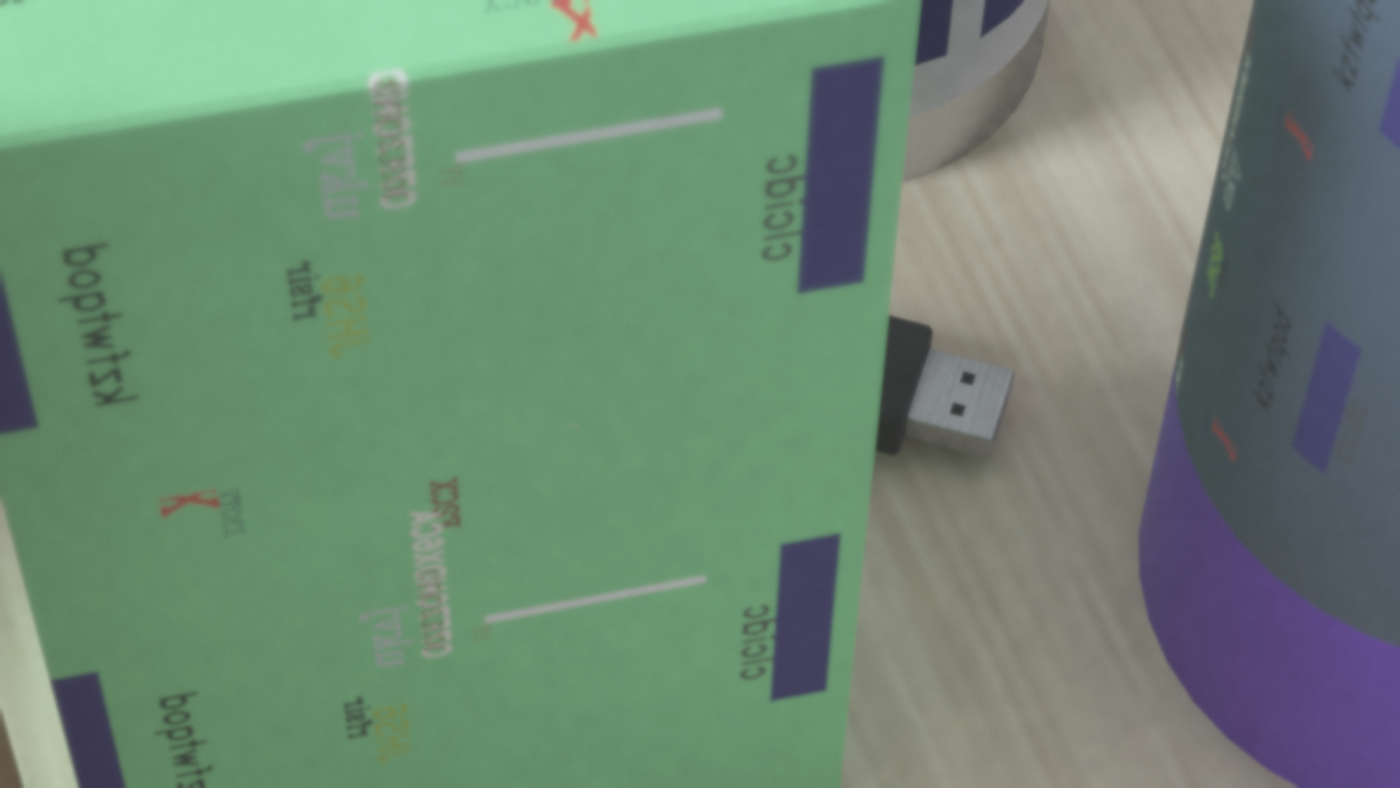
### distance camera the spot at [719, 483]
[centimeters]
38.4 centimeters

### Give me the depth of the spot at [1321, 509]. [centimeters]
41.1 centimeters

### Between the spot at [353, 634] and the spot at [107, 159], which is further from where the shot was taken?
the spot at [353, 634]

### distance from camera to the spot at [750, 134] (centimeters)?
33.6 centimeters

### Need depth of the spot at [449, 492] from the camera. [centimeters]
37.4 centimeters

### How far away from the viewer does the spot at [128, 410] sit (centimeters)?
34.9 centimeters

